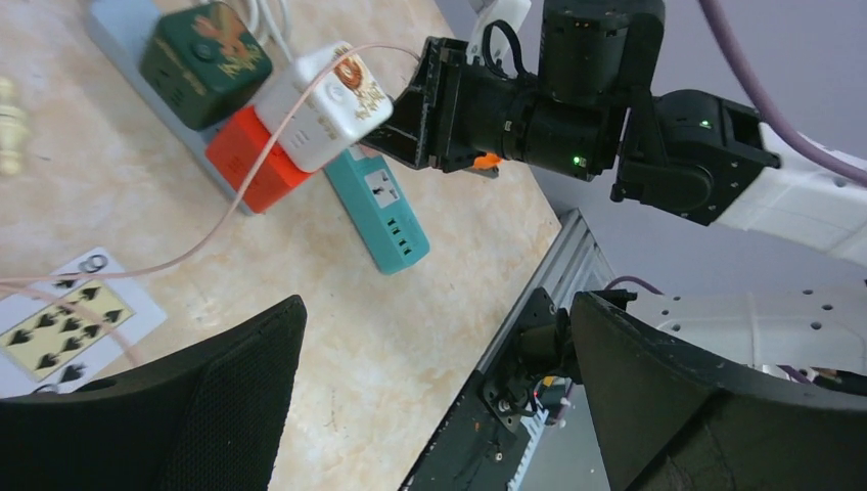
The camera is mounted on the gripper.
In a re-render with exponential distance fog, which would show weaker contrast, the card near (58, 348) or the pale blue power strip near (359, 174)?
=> the pale blue power strip
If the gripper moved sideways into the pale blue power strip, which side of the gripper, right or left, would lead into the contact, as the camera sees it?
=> left
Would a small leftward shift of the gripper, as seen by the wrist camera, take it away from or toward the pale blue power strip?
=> toward
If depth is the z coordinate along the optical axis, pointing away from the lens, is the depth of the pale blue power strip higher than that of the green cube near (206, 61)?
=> yes
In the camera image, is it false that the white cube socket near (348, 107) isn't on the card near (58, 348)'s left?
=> no
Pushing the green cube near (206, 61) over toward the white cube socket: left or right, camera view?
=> right
